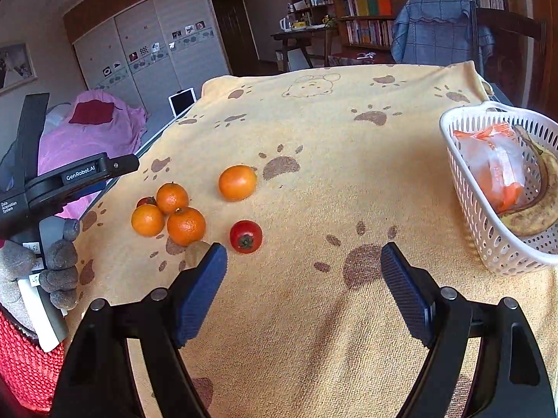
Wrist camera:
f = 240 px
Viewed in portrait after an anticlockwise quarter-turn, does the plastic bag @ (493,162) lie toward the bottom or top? top
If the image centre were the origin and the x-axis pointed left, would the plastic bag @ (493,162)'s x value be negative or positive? negative
